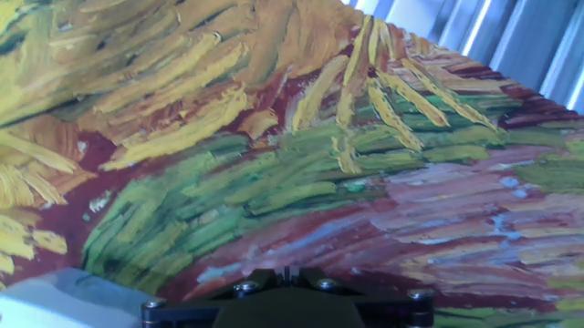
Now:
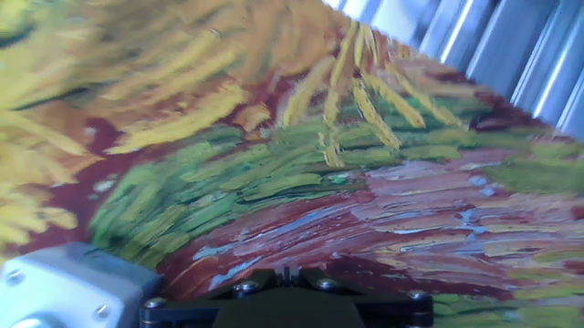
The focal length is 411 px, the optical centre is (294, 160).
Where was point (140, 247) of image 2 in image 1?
[139, 270]
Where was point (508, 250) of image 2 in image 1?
[547, 256]
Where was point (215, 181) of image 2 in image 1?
[219, 195]
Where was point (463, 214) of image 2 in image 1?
[494, 219]
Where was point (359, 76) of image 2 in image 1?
[374, 75]
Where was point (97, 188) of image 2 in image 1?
[90, 207]
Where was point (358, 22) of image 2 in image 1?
[371, 17]
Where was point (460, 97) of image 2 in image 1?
[485, 92]
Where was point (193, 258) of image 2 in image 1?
[198, 280]
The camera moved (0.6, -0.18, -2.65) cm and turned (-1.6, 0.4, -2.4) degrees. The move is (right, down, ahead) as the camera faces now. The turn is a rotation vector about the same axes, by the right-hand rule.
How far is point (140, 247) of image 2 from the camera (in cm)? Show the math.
Same point in image 1: (139, 270)
Lens distortion: small
Corrected for the turn = (139, 270) rotated by (1.6, -0.4, 2.4) degrees = (133, 251)
Parallax in x = 133 - 140 = -7 px, too small to triangulate
Estimated depth ≈ 29.7 cm
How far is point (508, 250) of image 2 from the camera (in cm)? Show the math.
Same point in image 1: (547, 256)
Lens distortion: small
Corrected for the turn = (547, 256) rotated by (1.6, -0.4, 2.4) degrees = (538, 254)
Parallax in x = 538 - 508 = 30 px
Pixels from centre = 538 - 294 = 244 px
Depth = (focal length × move right - pixels from centre × move ahead) / parallax = (411 × 0.6 - 244 × (-2.65)) / 30 = (246.6 - (-646.6)) / 30 = 893.2 / 30 = 29.8 cm
